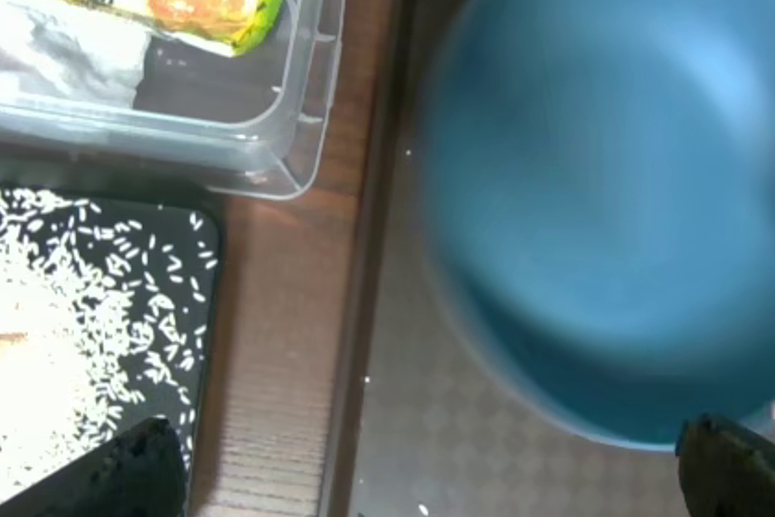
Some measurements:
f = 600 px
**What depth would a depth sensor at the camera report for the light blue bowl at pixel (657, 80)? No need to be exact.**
0.30m

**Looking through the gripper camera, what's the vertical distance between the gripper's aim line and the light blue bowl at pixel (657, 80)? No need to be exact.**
0.01m up

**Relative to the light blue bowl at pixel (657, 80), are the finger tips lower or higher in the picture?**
lower

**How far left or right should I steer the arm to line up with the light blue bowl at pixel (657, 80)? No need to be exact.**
0.12m right

